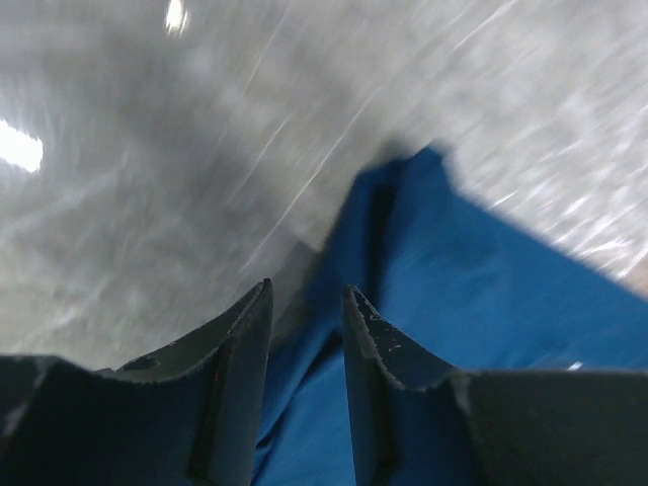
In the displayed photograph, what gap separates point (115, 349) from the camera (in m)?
0.157

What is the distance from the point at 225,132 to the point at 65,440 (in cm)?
11.3

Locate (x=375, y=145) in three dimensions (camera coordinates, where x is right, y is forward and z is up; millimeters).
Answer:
(22, 163, 41)

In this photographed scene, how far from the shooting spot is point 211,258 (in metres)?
0.156

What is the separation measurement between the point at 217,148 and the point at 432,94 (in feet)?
0.297

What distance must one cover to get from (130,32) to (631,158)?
282 millimetres

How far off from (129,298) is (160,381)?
106 millimetres

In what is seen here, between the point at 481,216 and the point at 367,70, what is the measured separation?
0.335 feet

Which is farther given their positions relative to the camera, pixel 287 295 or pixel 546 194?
pixel 546 194

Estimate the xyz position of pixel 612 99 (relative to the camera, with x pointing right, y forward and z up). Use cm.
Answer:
(15.7, 21.2, 7.9)

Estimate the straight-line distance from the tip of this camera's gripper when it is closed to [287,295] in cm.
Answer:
3.3

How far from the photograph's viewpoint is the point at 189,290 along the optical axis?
15.8 centimetres

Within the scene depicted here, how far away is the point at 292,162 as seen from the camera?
0.496ft

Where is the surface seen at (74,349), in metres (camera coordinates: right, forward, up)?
(-0.095, 0.149, -0.040)

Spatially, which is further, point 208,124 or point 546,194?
point 546,194

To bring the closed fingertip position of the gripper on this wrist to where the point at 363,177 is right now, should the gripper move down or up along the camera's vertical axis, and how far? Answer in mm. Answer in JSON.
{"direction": "up", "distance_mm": 46}

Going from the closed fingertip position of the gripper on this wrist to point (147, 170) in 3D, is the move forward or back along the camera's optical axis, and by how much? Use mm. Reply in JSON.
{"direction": "back", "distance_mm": 19}

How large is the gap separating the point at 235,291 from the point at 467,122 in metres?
0.127

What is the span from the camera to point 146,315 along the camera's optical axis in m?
0.155

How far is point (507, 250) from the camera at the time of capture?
224 millimetres

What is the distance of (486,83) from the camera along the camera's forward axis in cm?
17.2

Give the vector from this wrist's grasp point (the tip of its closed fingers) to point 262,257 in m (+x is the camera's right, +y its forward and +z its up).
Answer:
(-0.019, 0.016, 0.013)

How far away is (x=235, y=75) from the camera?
128 mm

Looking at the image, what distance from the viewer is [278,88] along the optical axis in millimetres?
136

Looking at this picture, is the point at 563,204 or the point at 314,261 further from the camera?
the point at 563,204

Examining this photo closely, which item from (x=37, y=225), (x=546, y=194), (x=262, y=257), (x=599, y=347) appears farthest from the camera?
(x=599, y=347)

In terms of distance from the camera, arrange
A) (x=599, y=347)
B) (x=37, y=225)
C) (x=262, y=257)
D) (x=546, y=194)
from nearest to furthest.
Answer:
(x=37, y=225) → (x=262, y=257) → (x=546, y=194) → (x=599, y=347)
